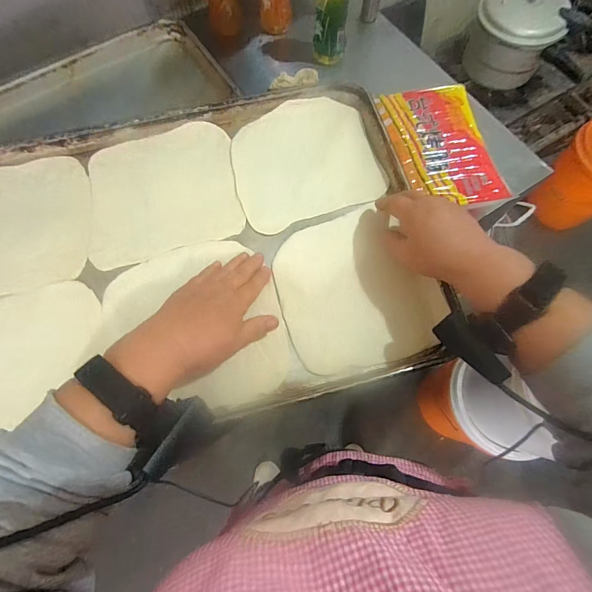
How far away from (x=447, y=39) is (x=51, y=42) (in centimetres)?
134.8

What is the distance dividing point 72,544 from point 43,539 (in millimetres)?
24

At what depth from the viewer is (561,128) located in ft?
4.297

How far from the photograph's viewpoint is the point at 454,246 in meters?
0.310

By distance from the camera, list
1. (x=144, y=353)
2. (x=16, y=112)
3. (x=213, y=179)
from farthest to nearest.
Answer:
(x=16, y=112), (x=213, y=179), (x=144, y=353)

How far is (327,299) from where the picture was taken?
1.318ft

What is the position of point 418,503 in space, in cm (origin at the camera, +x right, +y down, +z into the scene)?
(8.3, 14.1, 23.2)

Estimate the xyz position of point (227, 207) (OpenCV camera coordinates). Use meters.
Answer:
(-0.087, -0.113, 0.436)

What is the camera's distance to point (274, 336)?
0.383 m

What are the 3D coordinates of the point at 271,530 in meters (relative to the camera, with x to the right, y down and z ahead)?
(-0.016, 0.151, 0.221)

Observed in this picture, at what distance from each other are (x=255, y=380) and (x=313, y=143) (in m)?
0.325

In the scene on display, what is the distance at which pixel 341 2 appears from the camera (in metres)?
0.656

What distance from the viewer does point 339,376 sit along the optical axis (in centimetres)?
37.2

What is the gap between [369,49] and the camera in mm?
805

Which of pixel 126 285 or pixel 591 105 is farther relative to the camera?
pixel 591 105

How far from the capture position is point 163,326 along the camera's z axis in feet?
0.950

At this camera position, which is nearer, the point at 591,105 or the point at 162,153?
the point at 162,153

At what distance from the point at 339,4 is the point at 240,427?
1.193 metres

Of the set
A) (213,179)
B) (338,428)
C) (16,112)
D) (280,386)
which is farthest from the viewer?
(338,428)

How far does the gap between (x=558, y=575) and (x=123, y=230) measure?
0.484 meters

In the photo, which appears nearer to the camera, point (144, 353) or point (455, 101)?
point (144, 353)

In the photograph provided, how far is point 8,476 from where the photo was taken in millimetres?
210

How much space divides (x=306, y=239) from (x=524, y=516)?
32.4 cm
